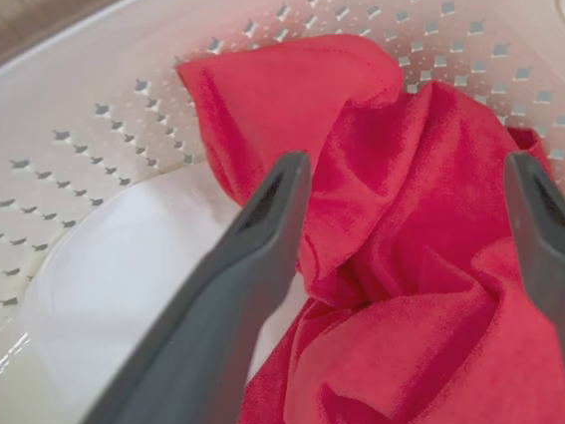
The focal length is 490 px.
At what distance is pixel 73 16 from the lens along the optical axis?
0.317 ft

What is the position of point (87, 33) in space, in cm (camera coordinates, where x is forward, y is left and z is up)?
(10.3, 3.9, 3.6)

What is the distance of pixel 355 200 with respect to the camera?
13.3cm

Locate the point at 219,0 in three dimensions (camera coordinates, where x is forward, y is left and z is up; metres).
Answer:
(0.118, 0.016, 0.051)

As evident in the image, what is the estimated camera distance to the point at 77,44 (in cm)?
10.4

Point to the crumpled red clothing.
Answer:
(400, 295)

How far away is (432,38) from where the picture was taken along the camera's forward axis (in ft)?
0.517

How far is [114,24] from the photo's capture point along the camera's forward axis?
10.6cm

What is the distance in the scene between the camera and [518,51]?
146mm

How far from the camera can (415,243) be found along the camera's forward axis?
0.457ft

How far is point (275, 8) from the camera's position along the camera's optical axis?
0.428 feet
